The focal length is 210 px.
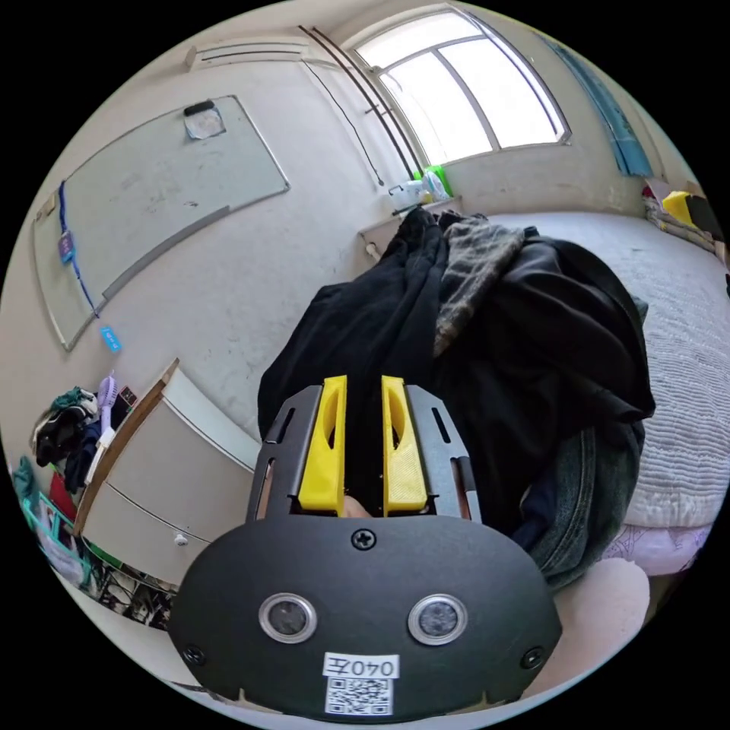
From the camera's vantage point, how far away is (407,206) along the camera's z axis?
1260mm

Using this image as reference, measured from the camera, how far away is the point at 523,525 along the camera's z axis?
0.334 ft

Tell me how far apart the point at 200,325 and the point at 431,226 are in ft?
3.015

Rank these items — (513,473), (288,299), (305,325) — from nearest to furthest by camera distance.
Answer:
1. (513,473)
2. (305,325)
3. (288,299)

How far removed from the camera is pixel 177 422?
368 millimetres

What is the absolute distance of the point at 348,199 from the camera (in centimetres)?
109.3

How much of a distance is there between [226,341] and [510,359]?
1007 mm

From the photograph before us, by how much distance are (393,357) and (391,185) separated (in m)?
1.764

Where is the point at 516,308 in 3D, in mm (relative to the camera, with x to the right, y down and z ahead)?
(140, -60, 167)

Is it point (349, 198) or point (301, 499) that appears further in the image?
point (349, 198)

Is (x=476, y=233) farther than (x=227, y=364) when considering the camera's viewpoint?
No

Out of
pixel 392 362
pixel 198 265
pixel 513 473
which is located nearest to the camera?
pixel 513 473

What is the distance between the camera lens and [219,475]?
17.34 inches

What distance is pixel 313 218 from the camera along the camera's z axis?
981mm

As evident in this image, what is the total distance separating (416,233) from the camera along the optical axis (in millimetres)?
405

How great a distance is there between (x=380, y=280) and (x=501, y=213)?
193.8 centimetres

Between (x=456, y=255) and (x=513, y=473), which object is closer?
(x=513, y=473)

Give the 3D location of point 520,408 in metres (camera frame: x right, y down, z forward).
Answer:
(0.120, 0.028, 0.140)

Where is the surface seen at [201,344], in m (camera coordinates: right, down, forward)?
(-0.708, -0.117, 0.750)

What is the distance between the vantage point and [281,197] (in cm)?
83.0

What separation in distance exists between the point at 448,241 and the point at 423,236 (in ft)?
0.201

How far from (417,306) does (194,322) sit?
0.925 meters

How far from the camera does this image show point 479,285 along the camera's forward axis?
0.639ft
